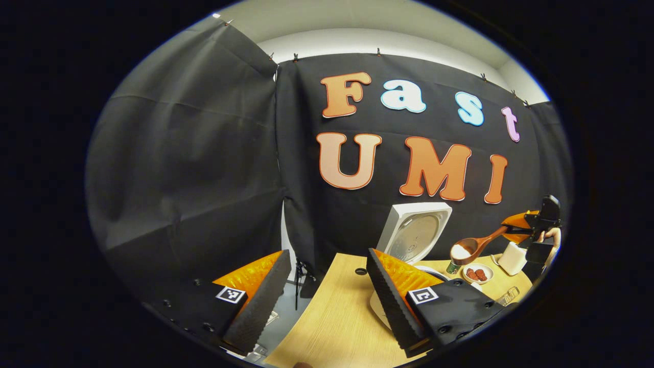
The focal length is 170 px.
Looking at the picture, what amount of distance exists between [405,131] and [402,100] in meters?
0.19

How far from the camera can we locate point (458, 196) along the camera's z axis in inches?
24.47

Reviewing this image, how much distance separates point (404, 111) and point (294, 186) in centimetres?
75.9

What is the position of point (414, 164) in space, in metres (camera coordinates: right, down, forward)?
(0.405, -0.111, 0.677)

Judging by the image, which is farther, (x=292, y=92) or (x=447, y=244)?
(x=292, y=92)

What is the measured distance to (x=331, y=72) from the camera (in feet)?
2.43

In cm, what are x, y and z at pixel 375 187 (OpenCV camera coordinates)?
(23.2, 1.4, 76.8)

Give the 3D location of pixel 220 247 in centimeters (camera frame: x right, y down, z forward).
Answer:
(-40.2, 26.6, 47.5)

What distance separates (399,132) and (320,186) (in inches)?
20.86

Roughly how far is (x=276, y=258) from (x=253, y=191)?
64.5 cm

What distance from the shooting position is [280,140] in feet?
2.92

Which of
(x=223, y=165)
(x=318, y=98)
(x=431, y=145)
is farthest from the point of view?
(x=318, y=98)

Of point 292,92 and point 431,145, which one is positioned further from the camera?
point 292,92

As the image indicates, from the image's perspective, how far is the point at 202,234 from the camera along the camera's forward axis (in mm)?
406

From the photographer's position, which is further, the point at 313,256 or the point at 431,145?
the point at 313,256

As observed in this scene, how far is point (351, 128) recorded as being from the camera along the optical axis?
76.2 cm

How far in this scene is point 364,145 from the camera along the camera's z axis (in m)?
0.75

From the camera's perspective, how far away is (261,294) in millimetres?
72

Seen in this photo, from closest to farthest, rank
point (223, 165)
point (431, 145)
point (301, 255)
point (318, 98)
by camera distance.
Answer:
point (223, 165), point (431, 145), point (318, 98), point (301, 255)

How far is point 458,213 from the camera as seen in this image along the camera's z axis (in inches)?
24.77

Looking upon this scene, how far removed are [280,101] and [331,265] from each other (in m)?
1.08

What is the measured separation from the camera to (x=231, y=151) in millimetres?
571

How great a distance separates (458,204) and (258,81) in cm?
130.6
